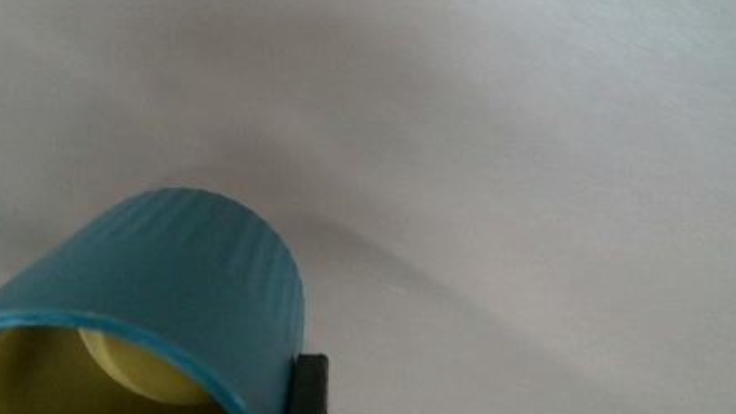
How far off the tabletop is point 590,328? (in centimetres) 0.0cm
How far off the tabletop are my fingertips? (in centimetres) 8.3cm
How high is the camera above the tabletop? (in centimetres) 22.4cm
